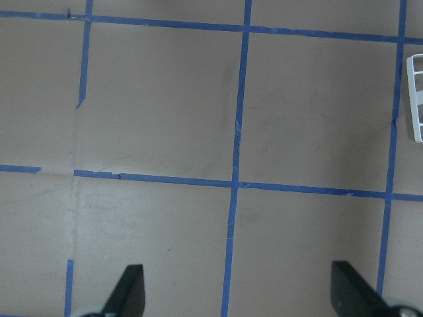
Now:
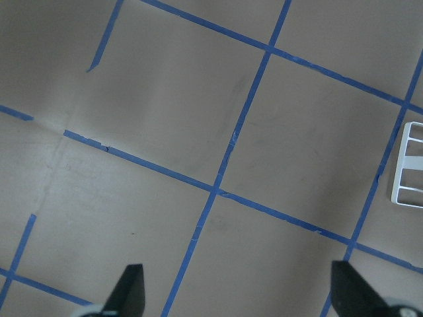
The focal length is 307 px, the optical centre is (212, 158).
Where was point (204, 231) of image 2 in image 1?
[237, 227]
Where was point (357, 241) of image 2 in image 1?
[393, 191]
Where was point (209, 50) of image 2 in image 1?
[187, 49]
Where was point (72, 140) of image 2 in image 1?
[83, 178]
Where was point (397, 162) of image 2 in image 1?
[410, 101]
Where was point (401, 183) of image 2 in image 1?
[420, 121]
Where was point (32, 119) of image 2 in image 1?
[40, 169]
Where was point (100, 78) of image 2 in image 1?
[91, 110]
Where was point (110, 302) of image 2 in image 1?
on the gripper
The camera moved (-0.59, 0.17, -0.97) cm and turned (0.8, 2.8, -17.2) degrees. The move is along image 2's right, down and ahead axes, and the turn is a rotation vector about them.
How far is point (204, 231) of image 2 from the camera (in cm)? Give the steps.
Match in image 1: (237, 227)
Lens distortion: small
Corrected for the turn = (237, 227) rotated by (-0.8, -2.8, 17.2) degrees = (200, 233)
Shift in x = 200 - 204 = -4 px, too small to triangulate
Depth: about 48.7 cm
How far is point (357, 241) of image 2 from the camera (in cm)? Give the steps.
Match in image 1: (393, 191)
Lens distortion: small
Corrected for the turn = (393, 191) rotated by (-0.8, -2.8, 17.2) degrees = (356, 243)
Shift in y = 243 - 241 = 2 px, too small to triangulate
Depth: about 49.5 cm
